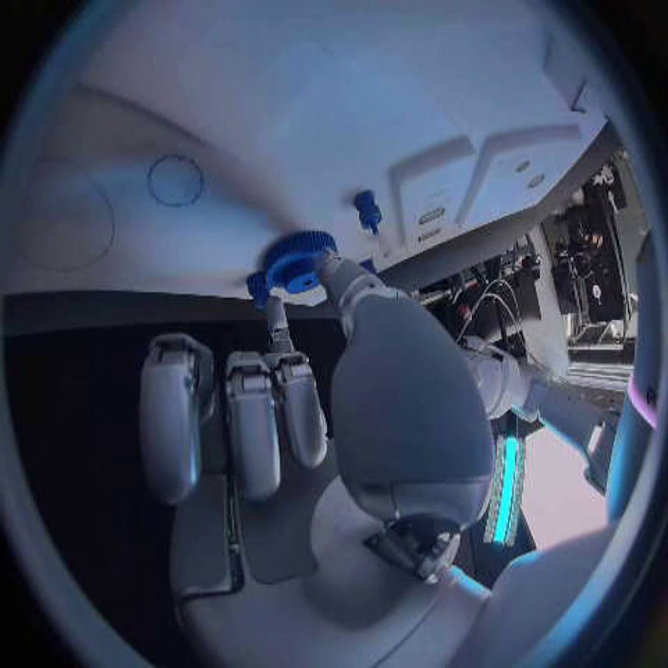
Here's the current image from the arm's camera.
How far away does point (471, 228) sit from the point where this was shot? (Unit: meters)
0.184 meters
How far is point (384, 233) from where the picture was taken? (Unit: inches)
6.0 inches
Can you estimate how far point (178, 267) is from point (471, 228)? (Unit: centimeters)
30.1 centimeters
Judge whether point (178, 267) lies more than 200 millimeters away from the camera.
No
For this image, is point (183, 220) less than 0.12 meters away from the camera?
Yes
